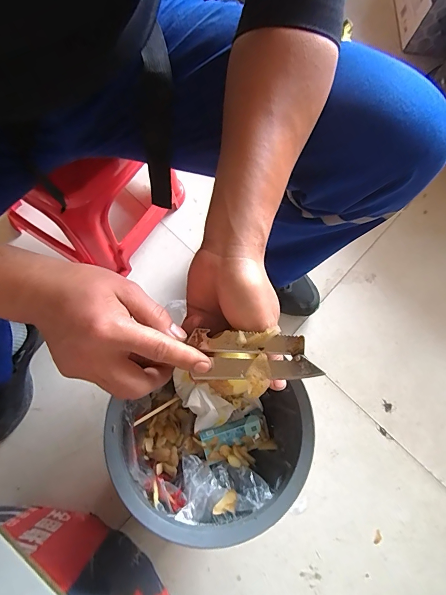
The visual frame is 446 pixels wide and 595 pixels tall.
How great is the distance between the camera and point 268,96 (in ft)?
0.901

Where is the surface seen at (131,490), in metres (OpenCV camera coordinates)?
(-0.112, 0.238, 0.426)

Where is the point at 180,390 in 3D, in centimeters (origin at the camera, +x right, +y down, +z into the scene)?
(-6.7, 14.6, 54.2)

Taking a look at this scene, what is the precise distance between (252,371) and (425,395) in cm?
68.1

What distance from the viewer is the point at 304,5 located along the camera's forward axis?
272 mm

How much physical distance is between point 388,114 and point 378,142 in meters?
0.022

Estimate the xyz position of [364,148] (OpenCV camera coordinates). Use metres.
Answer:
(0.132, -0.138, 0.321)

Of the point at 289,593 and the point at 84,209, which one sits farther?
the point at 289,593

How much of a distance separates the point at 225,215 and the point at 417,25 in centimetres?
106.8

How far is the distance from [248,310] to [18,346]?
53.6 centimetres

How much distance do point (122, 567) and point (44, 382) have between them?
36.7 centimetres

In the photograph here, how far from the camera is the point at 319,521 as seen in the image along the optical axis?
682mm

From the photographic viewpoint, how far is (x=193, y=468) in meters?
0.488

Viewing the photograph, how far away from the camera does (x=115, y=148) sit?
0.473 metres

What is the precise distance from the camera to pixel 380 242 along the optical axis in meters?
0.857

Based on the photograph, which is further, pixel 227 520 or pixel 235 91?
pixel 227 520

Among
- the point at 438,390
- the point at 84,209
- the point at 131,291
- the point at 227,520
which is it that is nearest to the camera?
the point at 131,291

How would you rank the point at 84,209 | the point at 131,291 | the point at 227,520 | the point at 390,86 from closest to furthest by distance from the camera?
the point at 131,291
the point at 390,86
the point at 227,520
the point at 84,209

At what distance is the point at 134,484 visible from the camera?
0.435 metres

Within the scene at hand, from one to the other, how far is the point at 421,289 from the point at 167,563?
32.12 inches

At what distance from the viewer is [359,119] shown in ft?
1.028

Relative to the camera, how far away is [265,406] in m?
0.549
